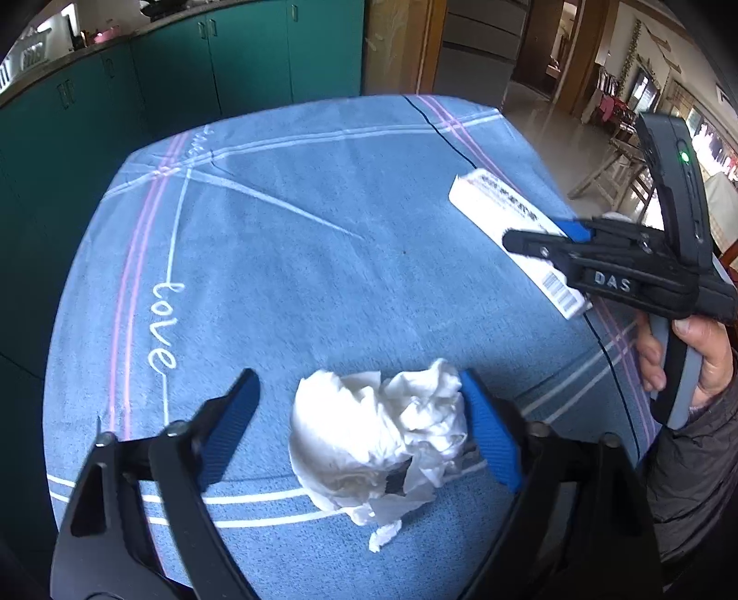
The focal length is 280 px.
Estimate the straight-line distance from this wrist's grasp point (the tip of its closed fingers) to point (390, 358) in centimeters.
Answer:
2.5

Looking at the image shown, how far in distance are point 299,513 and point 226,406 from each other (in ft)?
0.228

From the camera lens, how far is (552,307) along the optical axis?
16.9 cm

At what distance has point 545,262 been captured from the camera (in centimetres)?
16.7

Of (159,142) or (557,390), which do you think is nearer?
(557,390)

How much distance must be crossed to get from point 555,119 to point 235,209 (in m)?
3.446

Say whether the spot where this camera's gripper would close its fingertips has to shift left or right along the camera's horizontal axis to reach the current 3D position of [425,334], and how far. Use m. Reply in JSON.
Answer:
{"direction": "right", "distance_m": 0.038}

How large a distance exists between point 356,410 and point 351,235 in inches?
5.08

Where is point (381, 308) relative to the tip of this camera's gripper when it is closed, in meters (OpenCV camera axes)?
(0.014, -0.028, 0.033)

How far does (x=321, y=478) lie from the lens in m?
0.088

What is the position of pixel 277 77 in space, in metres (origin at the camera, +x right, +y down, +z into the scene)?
(-0.446, -1.227, 1.190)

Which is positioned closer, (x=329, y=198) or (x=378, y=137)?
(x=329, y=198)

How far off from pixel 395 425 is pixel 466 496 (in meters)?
0.070

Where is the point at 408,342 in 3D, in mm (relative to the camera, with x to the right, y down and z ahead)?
(28, 25, 153)

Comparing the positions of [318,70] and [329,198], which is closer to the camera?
[329,198]

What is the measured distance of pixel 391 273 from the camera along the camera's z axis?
0.177 metres

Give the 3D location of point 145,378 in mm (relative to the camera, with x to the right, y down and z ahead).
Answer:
(-126, 49, 130)

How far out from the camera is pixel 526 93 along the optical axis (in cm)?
250.1

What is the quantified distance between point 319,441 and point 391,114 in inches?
14.69

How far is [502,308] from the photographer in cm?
16.7

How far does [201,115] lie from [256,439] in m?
1.756

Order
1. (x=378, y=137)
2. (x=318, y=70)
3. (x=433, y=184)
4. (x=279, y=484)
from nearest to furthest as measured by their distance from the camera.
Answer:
(x=279, y=484) < (x=433, y=184) < (x=378, y=137) < (x=318, y=70)

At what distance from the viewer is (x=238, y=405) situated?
8.9 centimetres

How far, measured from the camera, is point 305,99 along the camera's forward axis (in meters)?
1.379

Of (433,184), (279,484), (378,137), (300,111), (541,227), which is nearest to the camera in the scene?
(279,484)

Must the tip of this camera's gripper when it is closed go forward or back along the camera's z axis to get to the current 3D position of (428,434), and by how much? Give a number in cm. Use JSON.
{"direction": "back", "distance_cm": 3.5}

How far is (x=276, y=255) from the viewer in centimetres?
18.2
